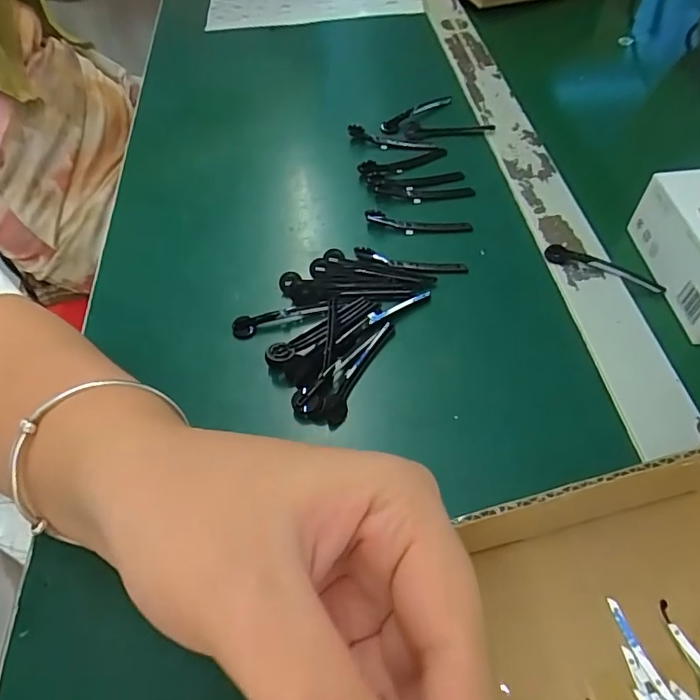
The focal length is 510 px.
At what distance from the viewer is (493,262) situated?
1.095ft

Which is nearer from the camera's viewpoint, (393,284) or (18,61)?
(393,284)

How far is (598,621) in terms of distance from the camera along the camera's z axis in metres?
0.207

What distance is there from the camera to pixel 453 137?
0.411 meters

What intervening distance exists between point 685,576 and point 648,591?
18 millimetres

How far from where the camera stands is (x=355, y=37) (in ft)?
1.850

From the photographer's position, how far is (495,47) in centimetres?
57.8

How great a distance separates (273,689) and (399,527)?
43mm

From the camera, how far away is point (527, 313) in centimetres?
31.6

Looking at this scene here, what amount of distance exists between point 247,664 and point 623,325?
0.281m

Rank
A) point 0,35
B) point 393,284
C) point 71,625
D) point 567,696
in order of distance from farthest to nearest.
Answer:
point 0,35 → point 393,284 → point 71,625 → point 567,696

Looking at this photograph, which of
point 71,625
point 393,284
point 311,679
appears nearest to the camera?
point 311,679

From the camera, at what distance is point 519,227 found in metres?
0.351

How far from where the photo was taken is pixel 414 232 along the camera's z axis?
0.352 m

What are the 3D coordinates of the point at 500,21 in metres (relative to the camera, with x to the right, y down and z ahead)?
(0.167, -0.363, 0.563)

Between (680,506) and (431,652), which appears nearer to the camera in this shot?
(431,652)

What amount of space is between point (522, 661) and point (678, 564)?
7.9 cm

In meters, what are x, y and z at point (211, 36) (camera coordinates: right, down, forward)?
(-0.150, -0.338, 0.548)

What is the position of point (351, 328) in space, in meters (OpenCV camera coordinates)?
(0.001, -0.013, 0.301)

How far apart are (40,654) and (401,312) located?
9.65 inches

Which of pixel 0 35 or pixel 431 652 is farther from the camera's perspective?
pixel 0 35

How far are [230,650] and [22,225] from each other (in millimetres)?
697

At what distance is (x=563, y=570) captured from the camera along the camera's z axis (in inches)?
8.55
